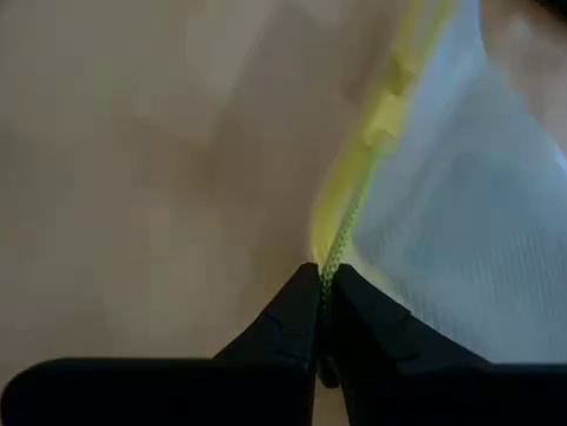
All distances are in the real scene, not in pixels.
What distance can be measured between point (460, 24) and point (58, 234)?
1.098ft

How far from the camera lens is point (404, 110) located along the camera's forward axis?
10.14 inches

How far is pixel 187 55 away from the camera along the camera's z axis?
0.203 m

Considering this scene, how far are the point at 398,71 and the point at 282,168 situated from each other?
12.9 centimetres

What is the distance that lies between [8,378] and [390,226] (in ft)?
0.615

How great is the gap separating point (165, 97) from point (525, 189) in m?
0.261

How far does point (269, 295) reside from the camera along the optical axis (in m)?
0.177

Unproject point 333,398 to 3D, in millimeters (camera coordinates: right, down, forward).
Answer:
(23, 84, 173)

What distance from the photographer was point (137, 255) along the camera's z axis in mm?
160

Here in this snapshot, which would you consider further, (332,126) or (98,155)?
(332,126)

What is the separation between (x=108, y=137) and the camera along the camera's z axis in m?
0.171

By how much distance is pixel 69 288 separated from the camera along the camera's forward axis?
0.478ft

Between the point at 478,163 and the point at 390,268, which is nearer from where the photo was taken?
the point at 390,268

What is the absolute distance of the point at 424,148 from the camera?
0.254m

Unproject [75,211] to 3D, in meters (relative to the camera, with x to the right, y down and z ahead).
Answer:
(-0.085, -0.001, 0.155)

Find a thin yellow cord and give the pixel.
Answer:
[344,231]

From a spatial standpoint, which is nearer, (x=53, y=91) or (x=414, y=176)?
(x=53, y=91)

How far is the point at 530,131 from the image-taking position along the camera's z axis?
0.318 meters
